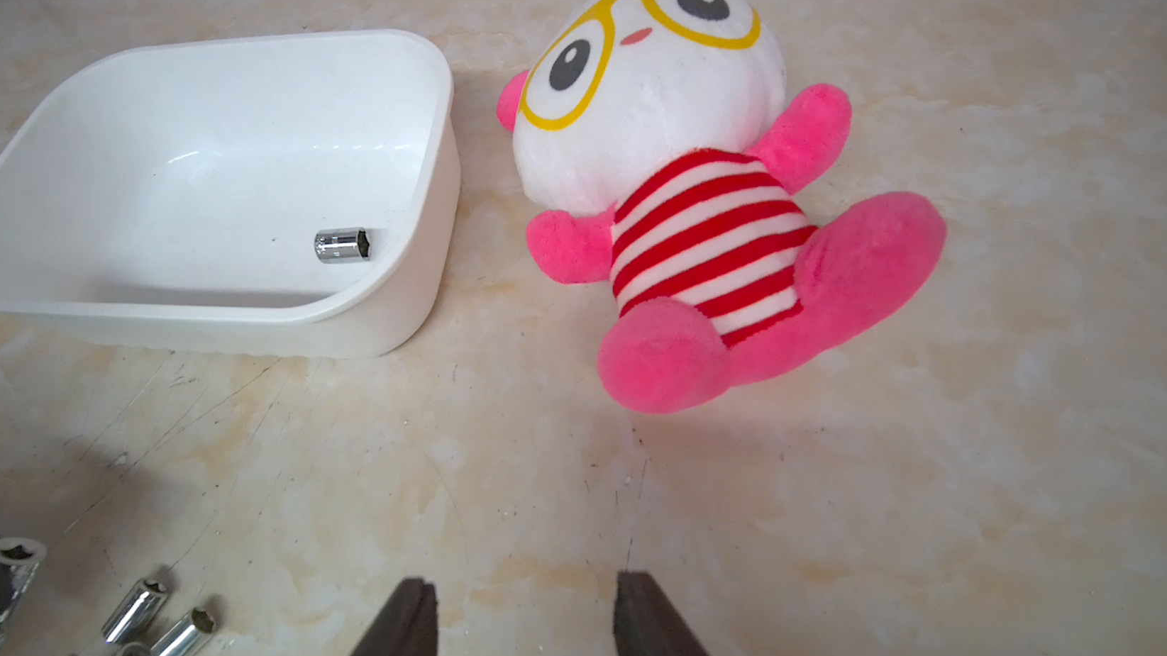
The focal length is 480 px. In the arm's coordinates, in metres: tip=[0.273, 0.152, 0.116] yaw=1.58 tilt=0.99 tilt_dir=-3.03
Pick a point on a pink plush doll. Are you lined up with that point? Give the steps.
Pink plush doll: pixel (667, 158)
Going straight down, the gripper lands at: (558, 626)
Error right in the image: about 0.052 m
Error up in the image: about 0.144 m
Image right, in the arm's axes = (cos(yaw), sin(yaw)) = (cos(1.58), sin(1.58)) = (-0.009, 1.000)
Image up, in the arm's axes = (-sin(yaw), cos(yaw)) = (-1.000, -0.009)
Move = error right * image right + error up * image up = 0.052 * (-0.009, 1.000) + 0.144 * (-1.000, -0.009) = (-0.144, 0.051) m
Target = tip + move = (0.273, 0.152) + (-0.144, 0.051) = (0.129, 0.203) m
Distance to move = sqrt((-0.144)^2 + 0.051^2) = 0.153 m
Lined up (within 0.02 m)? 0.153 >= 0.02, so no
